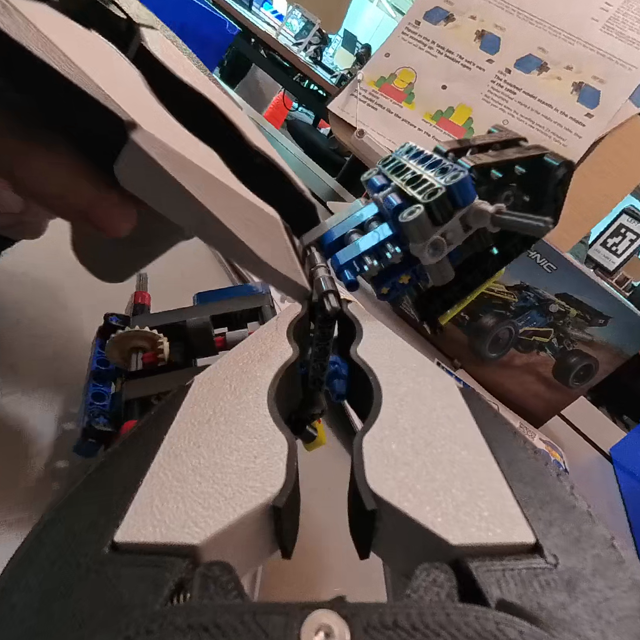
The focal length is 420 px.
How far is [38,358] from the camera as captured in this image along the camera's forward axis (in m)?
0.176

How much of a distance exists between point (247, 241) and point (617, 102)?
553mm

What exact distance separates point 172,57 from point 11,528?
16.3 cm

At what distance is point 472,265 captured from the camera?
0.141 meters

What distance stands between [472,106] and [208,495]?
0.566 metres

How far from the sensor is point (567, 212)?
0.476m

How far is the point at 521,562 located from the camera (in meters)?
0.059

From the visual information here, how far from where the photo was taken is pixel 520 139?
5.49 inches

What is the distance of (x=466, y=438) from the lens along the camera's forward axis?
80mm

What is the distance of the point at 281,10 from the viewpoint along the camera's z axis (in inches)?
182.79

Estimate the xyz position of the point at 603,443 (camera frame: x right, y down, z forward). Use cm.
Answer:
(35.9, 15.8, 52.4)

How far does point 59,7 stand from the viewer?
0.126 meters

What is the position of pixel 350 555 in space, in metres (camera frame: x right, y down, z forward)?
(0.014, 0.108, 0.188)

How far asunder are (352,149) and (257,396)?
0.509m

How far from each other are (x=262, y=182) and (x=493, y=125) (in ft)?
1.476

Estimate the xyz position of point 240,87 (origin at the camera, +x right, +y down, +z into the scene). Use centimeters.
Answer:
(-48.2, -141.7, 269.0)

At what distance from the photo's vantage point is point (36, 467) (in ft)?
0.472

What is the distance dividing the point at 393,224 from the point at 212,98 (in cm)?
8.1
